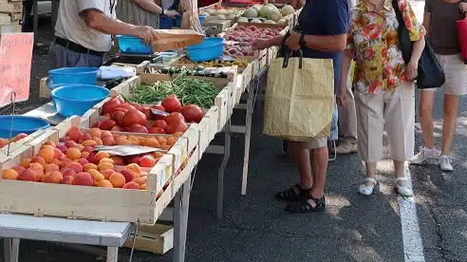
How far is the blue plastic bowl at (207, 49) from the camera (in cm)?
709.0
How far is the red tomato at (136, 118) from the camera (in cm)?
481.2
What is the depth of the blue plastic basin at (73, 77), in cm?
576.2
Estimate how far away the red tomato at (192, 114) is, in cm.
506.2
